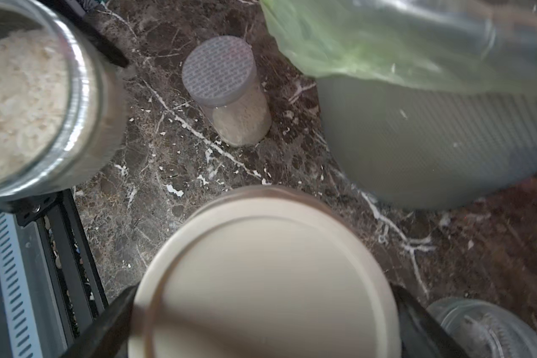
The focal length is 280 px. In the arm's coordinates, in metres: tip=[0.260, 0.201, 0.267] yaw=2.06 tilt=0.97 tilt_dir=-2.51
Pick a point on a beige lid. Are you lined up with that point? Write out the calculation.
Beige lid: at (261, 289)
Going straight down, the gripper lands at: (262, 299)
Offset right in the picture ≈ 0.004 m
Offset up in the picture ≈ 0.003 m
Picture right, in the arm's axes = (cos(yaw), sin(yaw)) = (cos(2.06), sin(2.06)) = (-0.470, 0.883)
Picture up, in the arm's axes = (-sin(yaw), cos(yaw)) = (-0.883, -0.470)
Move = offset right * picture right + offset up * picture up = 0.004 * (-0.470, 0.883) + 0.003 * (-0.883, -0.470) = (-0.005, 0.002) m
Goal = tip + move = (0.260, 0.201) + (-0.005, 0.002) = (0.255, 0.203) m
Distance to move = sqrt((-0.005)^2 + 0.002^2) = 0.005 m
Lined up (within 0.02 m)? 0.005 < 0.02, so yes
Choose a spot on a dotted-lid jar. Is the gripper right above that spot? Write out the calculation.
Dotted-lid jar: at (224, 82)
Going straight down, the gripper lands at: (262, 299)
Offset right in the picture ≈ -0.067 m
Offset up in the picture ≈ 0.192 m
Picture right, in the arm's axes = (cos(yaw), sin(yaw)) = (cos(2.06), sin(2.06)) = (-0.470, 0.883)
Picture up, in the arm's axes = (-sin(yaw), cos(yaw)) = (-0.883, -0.470)
Move = offset right * picture right + offset up * picture up = -0.067 * (-0.470, 0.883) + 0.192 * (-0.883, -0.470) = (-0.138, -0.149) m
Goal = tip + move = (0.260, 0.201) + (-0.138, -0.149) = (0.122, 0.052) m
Distance to move = sqrt((-0.138)^2 + (-0.149)^2) = 0.203 m
Lined up (within 0.02 m)? 0.203 >= 0.02, so no
